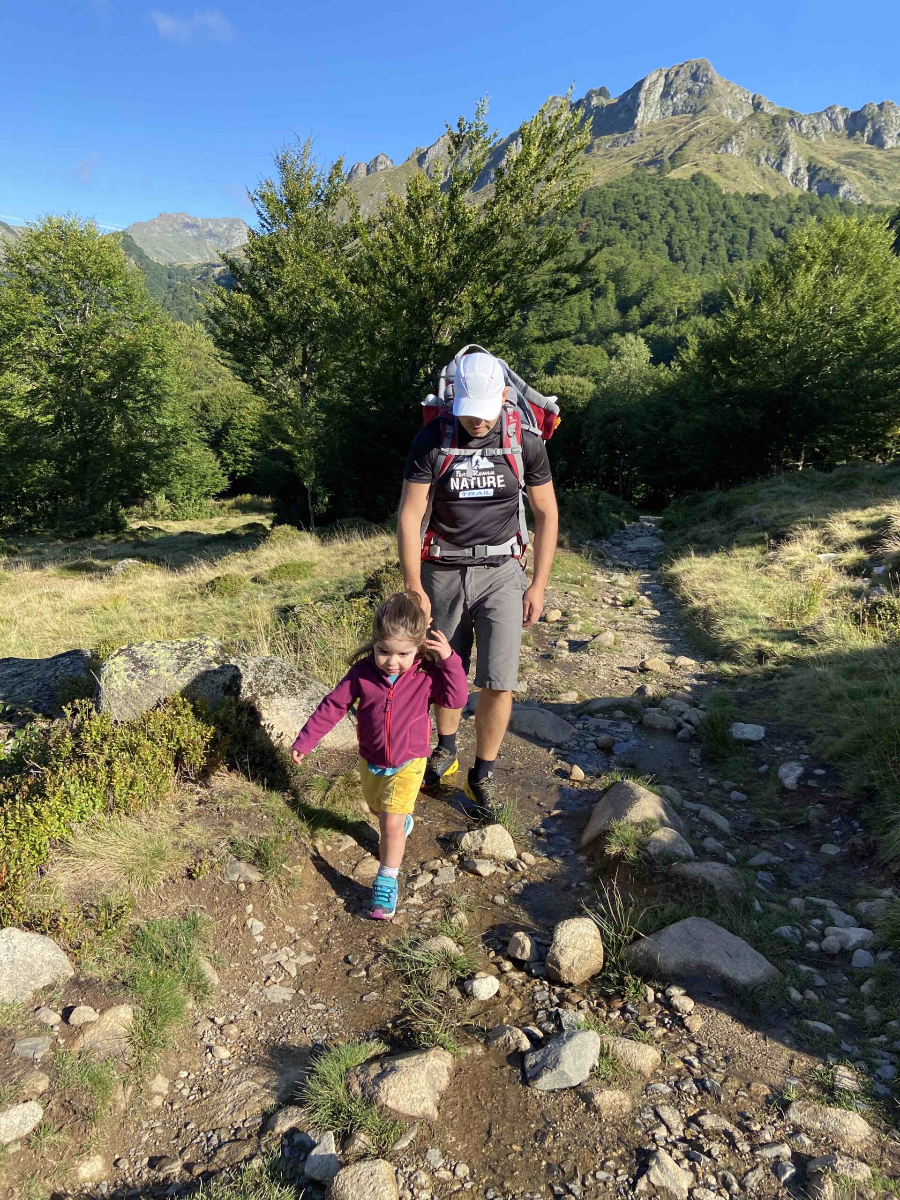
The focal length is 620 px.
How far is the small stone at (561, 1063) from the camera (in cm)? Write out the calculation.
Edges: (523, 1059), (598, 1059)
Physical span ~ 25.0 cm
Apparent span = 598 - 523 = 75 px
Distance = focal length * physical span / apparent span = 620 * 25.0 / 75 = 206.7 cm
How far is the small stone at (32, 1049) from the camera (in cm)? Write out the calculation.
Edges: (12, 1047), (50, 1047)
Physical span ~ 12.4 cm
Apparent span = 50 - 12 = 38 px
Distance = focal length * physical span / apparent span = 620 * 12.4 / 38 = 202.3 cm
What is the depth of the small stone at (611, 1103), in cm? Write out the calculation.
Edges: (590, 1103), (633, 1103)
Physical span ~ 13.7 cm
Apparent span = 633 - 590 = 43 px
Distance = focal length * physical span / apparent span = 620 * 13.7 / 43 = 197.5 cm
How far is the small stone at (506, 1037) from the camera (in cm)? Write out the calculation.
Edges: (488, 1033), (531, 1047)
Physical span ~ 16.2 cm
Apparent span = sqrt((531 - 488)**2 + (1047 - 1033)**2) = 45 px
Distance = focal length * physical span / apparent span = 620 * 16.2 / 45 = 223.2 cm
